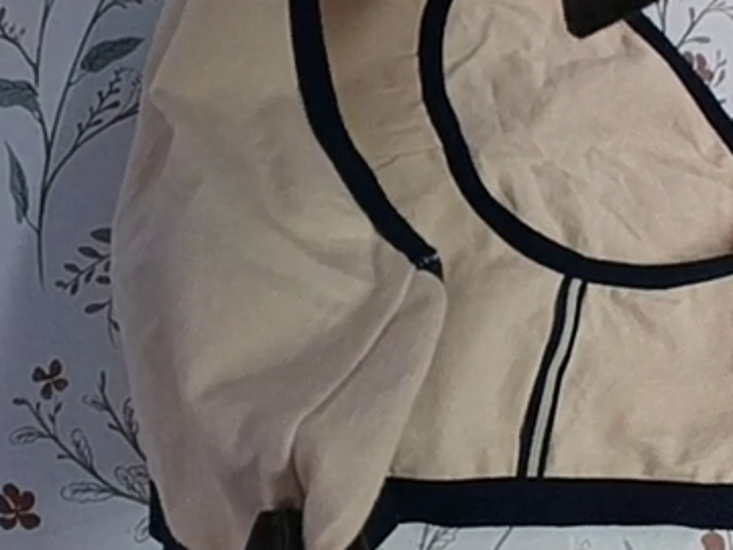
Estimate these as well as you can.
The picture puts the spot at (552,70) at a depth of 8.8 inches.
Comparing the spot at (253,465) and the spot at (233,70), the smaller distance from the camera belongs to the spot at (253,465).
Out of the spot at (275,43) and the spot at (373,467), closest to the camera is the spot at (373,467).
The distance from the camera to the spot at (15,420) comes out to 7.9 inches.
